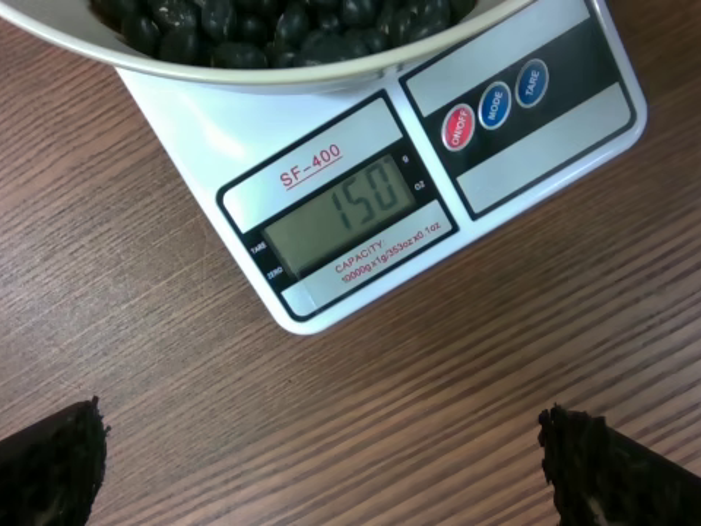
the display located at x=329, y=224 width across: 20 mm.
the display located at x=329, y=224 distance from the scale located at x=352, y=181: 17 mm.
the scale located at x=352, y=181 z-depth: 163 mm.
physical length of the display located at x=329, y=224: 50 mm.
